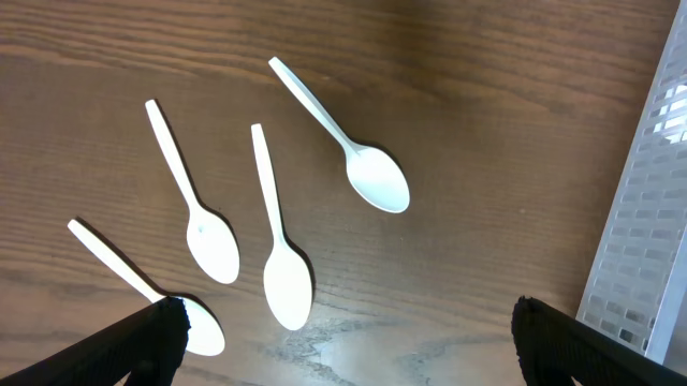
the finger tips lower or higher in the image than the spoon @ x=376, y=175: Lower.
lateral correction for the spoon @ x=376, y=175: Right.
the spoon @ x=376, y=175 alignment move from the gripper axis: Right: 0.024 metres, then down: 0.037 metres.
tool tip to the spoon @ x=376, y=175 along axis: 0.185 metres.
